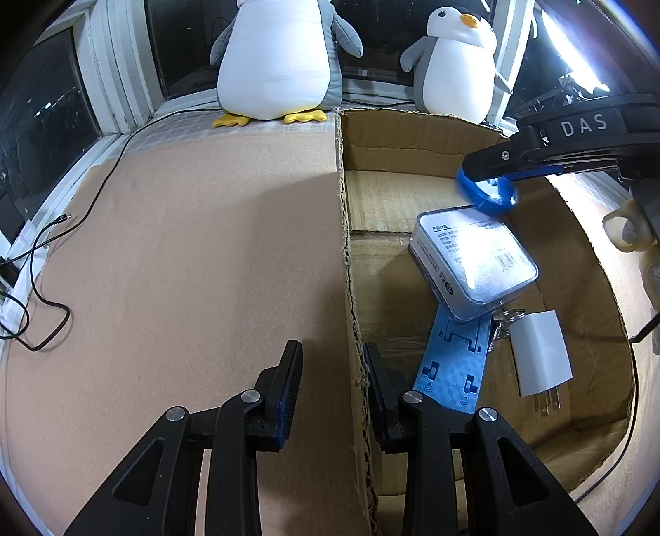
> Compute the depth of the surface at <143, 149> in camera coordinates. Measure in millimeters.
277
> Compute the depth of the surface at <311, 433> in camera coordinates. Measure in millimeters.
112
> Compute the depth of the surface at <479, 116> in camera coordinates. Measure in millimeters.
278
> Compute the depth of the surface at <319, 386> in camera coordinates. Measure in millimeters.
126
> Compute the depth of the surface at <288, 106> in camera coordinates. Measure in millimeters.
268
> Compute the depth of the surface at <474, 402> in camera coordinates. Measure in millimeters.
104
